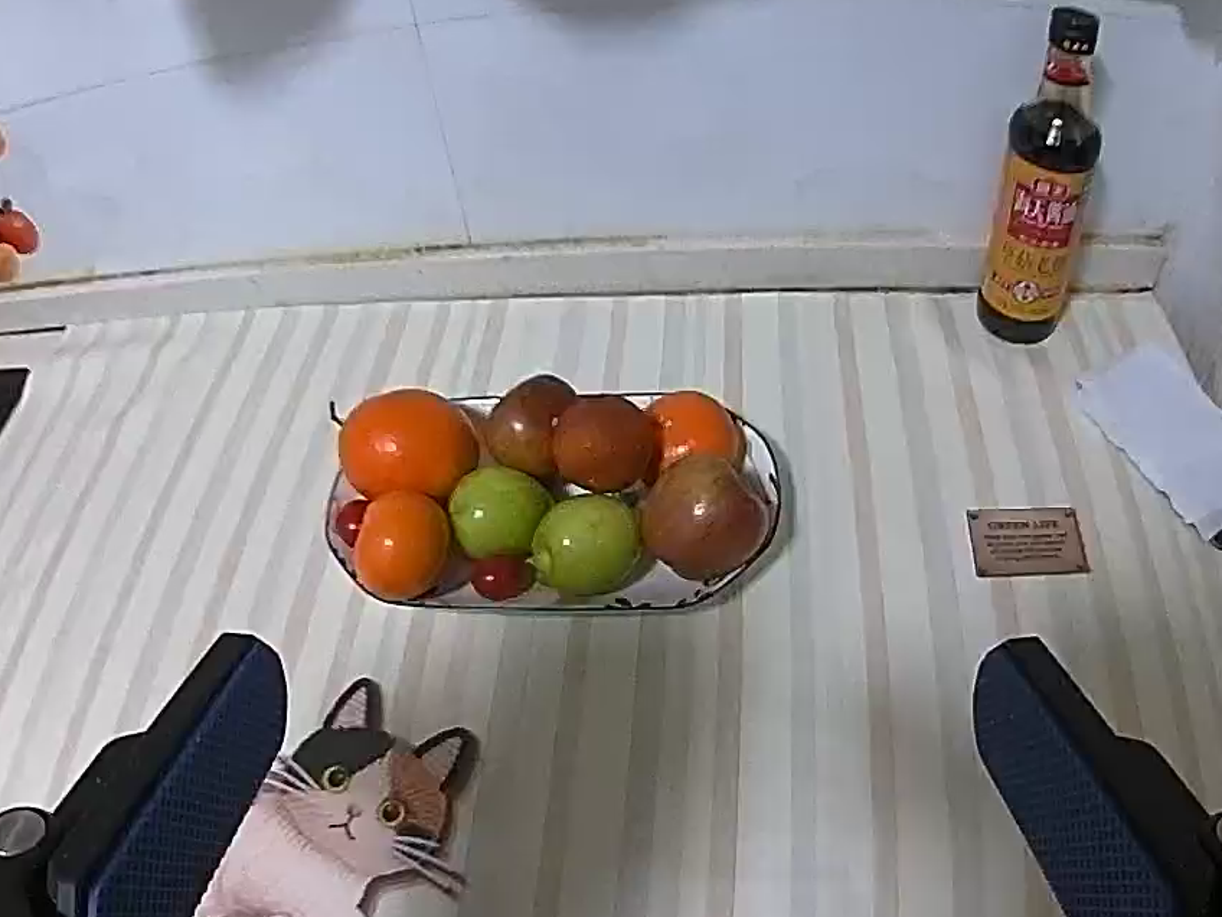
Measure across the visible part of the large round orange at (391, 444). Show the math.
Actual size ~ 8.3 cm
Opposite edges: (339, 444), (477, 444)
Apparent size = 477 - 339 = 138 px
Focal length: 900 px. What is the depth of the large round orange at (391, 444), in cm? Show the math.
Depth = focal length * actual size / apparent size = 900 * 8.3 / 138 = 54.1 cm
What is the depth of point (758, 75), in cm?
54.8
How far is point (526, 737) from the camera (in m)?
0.450
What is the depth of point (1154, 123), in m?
0.533
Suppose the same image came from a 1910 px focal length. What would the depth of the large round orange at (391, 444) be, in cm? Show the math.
Depth = focal length * actual size / apparent size = 1910 * 8.3 / 138 = 114.9 cm
